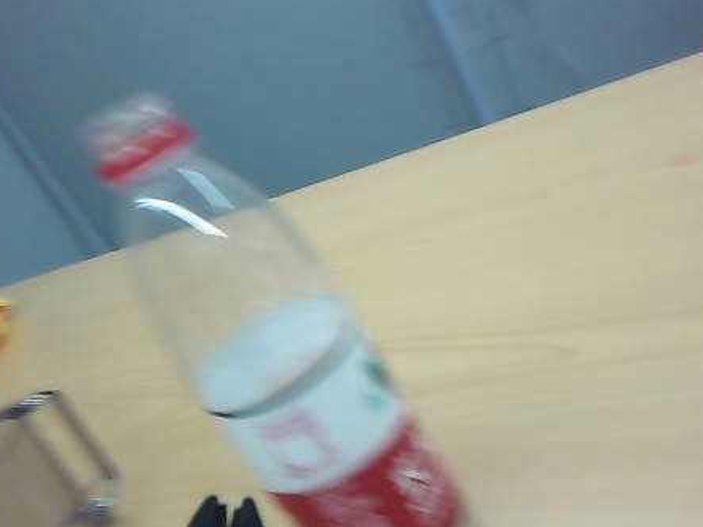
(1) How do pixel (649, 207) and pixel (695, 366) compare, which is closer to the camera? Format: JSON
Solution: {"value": "pixel (695, 366)"}
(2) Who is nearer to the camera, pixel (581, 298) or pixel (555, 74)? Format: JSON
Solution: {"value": "pixel (581, 298)"}
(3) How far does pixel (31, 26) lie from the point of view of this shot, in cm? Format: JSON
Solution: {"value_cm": 226}
